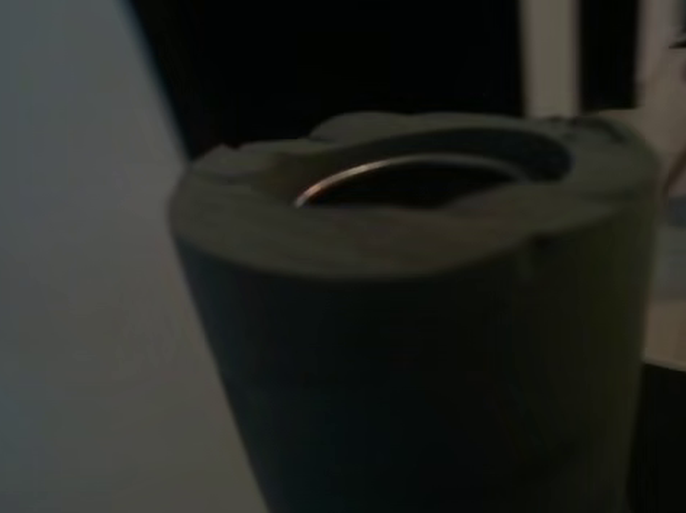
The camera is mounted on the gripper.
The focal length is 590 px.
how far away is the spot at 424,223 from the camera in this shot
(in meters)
0.061 m
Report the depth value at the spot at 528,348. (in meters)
0.063 m
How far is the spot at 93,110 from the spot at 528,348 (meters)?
0.459 m
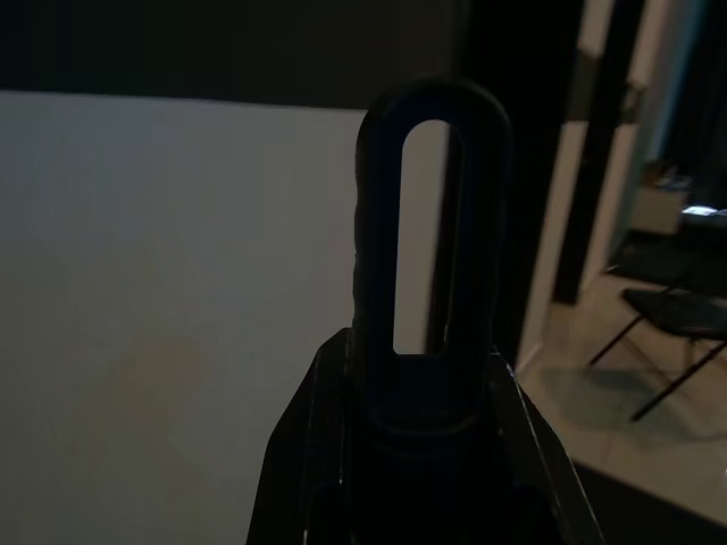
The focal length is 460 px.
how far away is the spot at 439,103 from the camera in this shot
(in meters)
0.067 m
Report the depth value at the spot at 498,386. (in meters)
0.078 m
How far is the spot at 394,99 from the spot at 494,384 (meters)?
0.049 m
